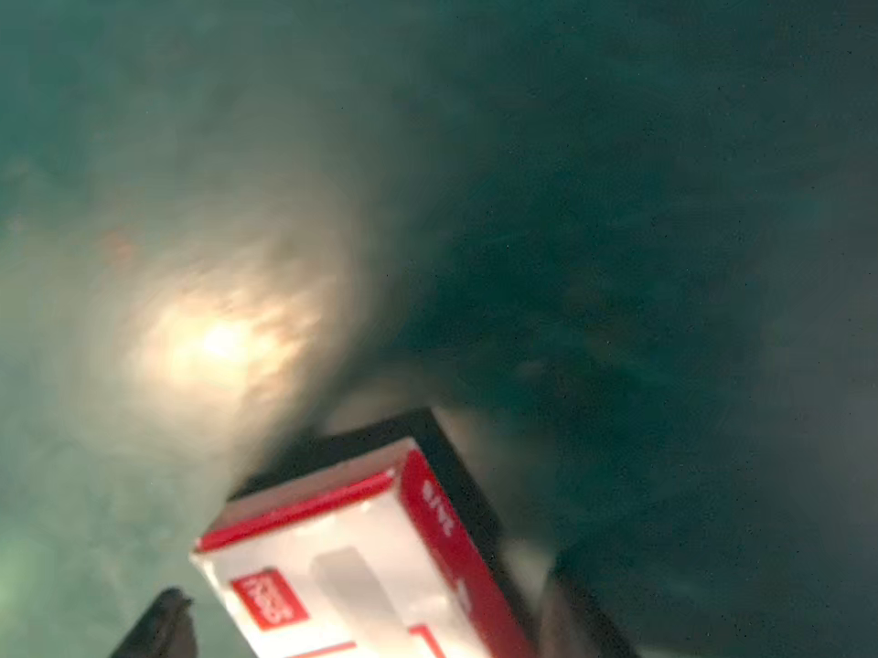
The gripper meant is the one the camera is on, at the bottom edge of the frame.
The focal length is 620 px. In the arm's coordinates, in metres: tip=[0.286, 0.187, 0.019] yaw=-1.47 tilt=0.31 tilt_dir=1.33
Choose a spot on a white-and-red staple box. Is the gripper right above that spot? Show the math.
White-and-red staple box: at (385, 645)
Where the gripper would land: (349, 618)
Offset right in the picture ≈ 0.006 m
Offset up in the picture ≈ 0.000 m
Picture right, in the arm's axes = (cos(yaw), sin(yaw)) = (cos(-1.47), sin(-1.47)) = (0.101, -0.995)
Picture up, in the arm's axes = (-sin(yaw), cos(yaw)) = (0.995, 0.101)
Move = offset right × picture right + offset up × picture up = 0.006 × (0.101, -0.995) + 0.000 × (0.995, 0.101) = (0.001, -0.006) m
Target = tip + move = (0.286, 0.187) + (0.001, -0.006) = (0.287, 0.181) m
Length of the move = √(0.001² + (-0.006)²) = 0.006 m
Lined up (within 0.02 m)? 0.006 < 0.02, so yes
